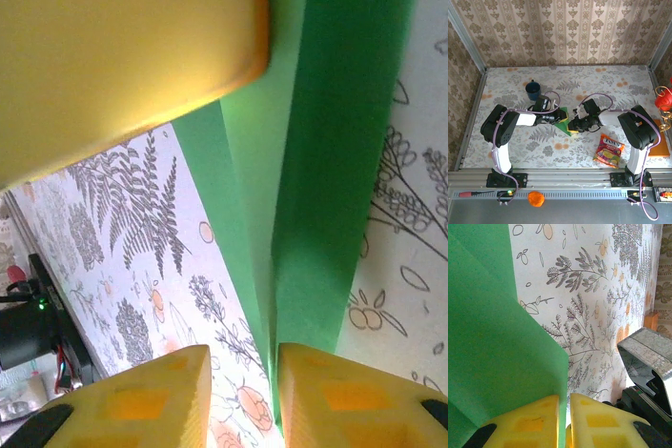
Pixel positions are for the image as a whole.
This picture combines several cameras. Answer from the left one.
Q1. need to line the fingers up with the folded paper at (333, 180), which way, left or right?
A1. From what I can see, right.

